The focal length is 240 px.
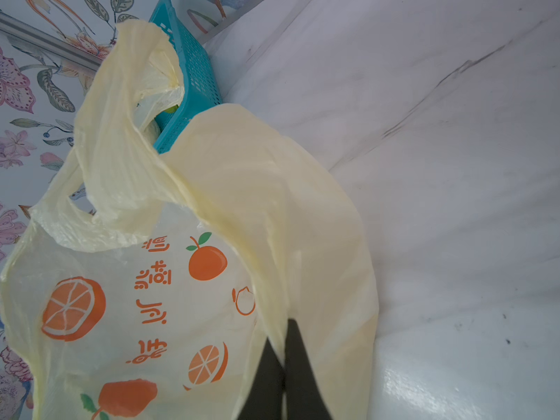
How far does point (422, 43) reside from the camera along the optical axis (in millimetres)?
238

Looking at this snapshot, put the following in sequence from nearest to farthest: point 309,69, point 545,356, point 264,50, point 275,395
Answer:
1. point 275,395
2. point 545,356
3. point 309,69
4. point 264,50

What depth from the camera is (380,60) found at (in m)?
0.264

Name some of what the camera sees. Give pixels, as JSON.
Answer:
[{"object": "yellow bag", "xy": [245, 175]}]

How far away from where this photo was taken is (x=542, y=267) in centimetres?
17.9

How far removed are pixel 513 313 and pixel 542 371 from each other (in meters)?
0.038

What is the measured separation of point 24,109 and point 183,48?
0.550 metres

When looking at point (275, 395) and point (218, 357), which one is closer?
point (275, 395)

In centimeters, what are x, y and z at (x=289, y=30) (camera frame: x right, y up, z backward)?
(1.5, 26.0, -35.5)

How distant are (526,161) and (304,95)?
0.810 feet

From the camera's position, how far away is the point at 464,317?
207 mm

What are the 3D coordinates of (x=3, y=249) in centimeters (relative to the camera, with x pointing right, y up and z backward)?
(-67.9, -9.0, -58.7)

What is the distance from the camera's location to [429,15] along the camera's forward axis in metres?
0.236

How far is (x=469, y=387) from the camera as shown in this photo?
202 mm

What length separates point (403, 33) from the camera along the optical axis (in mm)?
250

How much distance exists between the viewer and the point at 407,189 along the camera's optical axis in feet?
0.786

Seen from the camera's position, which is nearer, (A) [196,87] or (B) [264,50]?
(A) [196,87]

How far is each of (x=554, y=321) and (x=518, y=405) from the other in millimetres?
67
